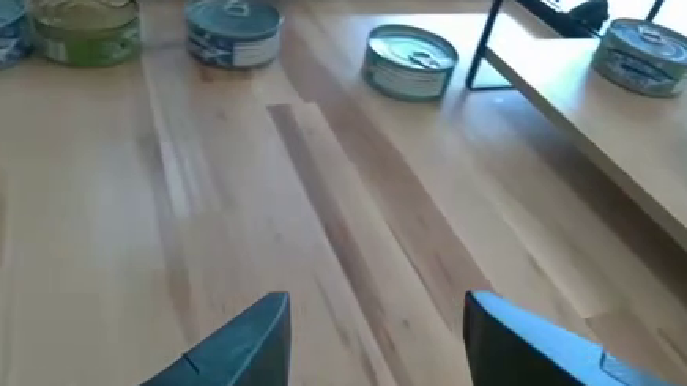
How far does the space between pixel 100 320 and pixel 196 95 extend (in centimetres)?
21.8

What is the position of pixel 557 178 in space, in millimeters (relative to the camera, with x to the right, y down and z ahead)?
(173, -11, 418)

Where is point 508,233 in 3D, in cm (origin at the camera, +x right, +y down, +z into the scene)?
(11.5, 2.9, 35.8)

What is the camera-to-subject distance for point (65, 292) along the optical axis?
26.3 cm

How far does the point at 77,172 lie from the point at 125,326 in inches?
4.99

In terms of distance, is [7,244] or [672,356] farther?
[672,356]

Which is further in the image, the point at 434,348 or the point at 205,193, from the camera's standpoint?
the point at 205,193

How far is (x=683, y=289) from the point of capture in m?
0.35

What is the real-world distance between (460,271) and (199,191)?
17.7 centimetres

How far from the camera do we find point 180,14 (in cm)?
51.7

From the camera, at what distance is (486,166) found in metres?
0.41

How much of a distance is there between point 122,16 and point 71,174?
0.17 meters

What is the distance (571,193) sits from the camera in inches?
16.00

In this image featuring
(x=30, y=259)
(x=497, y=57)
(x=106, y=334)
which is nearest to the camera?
(x=106, y=334)

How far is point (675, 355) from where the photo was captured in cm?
30.1

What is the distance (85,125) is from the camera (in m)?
0.37

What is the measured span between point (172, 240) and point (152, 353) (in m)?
0.08

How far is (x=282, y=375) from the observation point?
91mm

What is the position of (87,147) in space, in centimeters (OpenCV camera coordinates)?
(-17.5, -3.1, 34.9)

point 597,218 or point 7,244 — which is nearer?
point 7,244

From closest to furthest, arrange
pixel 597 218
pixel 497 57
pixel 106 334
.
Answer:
1. pixel 106 334
2. pixel 597 218
3. pixel 497 57

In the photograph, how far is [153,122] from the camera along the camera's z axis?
38.3cm

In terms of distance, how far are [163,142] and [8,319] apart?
0.526ft
